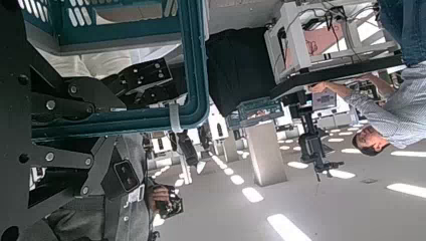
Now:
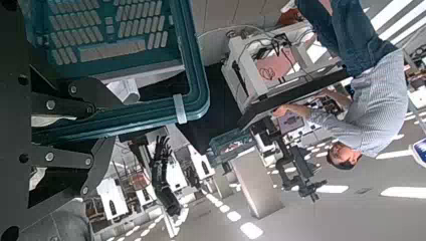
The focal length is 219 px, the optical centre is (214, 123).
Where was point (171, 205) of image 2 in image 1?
[191, 156]
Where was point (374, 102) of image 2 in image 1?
[422, 95]
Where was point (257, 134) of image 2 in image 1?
[287, 105]
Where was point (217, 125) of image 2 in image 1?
[249, 90]
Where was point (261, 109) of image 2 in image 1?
[300, 83]
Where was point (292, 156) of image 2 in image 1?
[317, 133]
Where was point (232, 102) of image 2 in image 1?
[268, 71]
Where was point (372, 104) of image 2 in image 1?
[419, 97]
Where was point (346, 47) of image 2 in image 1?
[410, 33]
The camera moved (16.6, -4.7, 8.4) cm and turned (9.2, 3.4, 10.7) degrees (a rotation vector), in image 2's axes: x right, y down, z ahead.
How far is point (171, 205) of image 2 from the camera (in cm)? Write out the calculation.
Match in image 1: (191, 156)
Lens distortion: small
Without the rotation = (191, 156) rotated by (-9.2, -3.4, -10.7) degrees = (187, 199)
Shift in x = 187 - 171 = 16 px
Pixels from centre = 187 - 214 = -27 px
Depth = (focal length * move right - pixels from centre * move ahead) / shift = (219 * 16.6 - (-27) * 8.4) / 16 = (3635.4 - (-226.8)) / 16 = 3862.2 / 16 = 241.4 cm
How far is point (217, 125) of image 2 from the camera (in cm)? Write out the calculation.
Match in image 1: (249, 90)
Lens distortion: small
Without the rotation = (249, 90) rotated by (-9.2, -3.4, -10.7) degrees = (232, 121)
Shift in x = 232 - 217 = 15 px
Pixels from centre = 232 - 214 = 18 px
Depth = (focal length * move right - pixels from centre * move ahead) / shift = (219 * 16.6 - 18 * 8.4) / 15 = (3635.4 - 151.2) / 15 = 3484.2 / 15 = 232.3 cm
